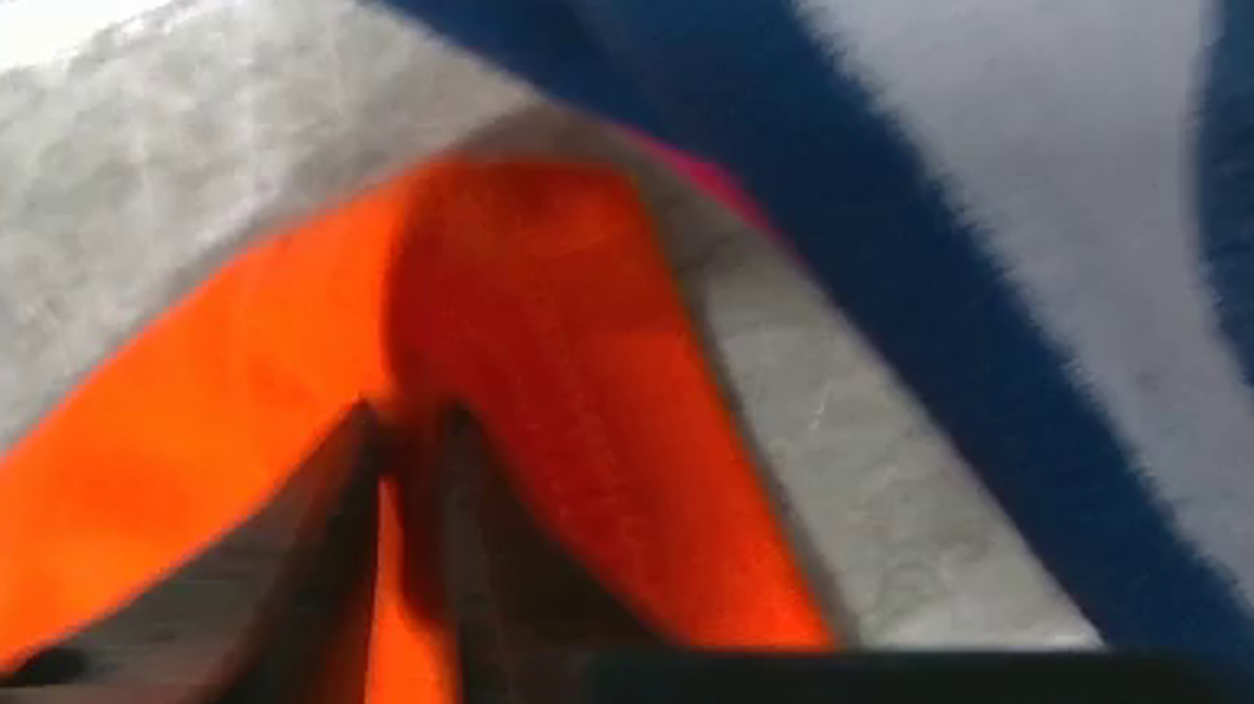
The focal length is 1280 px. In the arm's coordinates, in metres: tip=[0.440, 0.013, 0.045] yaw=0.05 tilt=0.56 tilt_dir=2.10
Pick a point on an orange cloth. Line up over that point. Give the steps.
Orange cloth: at (506, 288)
Spot straight below the gripper: (413, 427)
Error right in the image ≈ 0.007 m
Error up in the image ≈ 0.013 m
Image right, in the arm's axes = (cos(yaw), sin(yaw)) = (cos(0.05), sin(0.05)) = (0.999, 0.050)
Image up, in the arm's axes = (-sin(yaw), cos(yaw)) = (-0.050, 0.999)
Move = error right * image right + error up * image up = 0.007 * (0.999, 0.050) + 0.013 * (-0.050, 0.999) = (0.006, 0.013) m
New position = tip + move = (0.440, 0.013) + (0.006, 0.013) = (0.446, 0.026) m
Distance to move = sqrt(0.006^2 + 0.013^2) = 0.014 m
Lined up to begin with (within 0.02 m)? 0.014 < 0.02, so yes
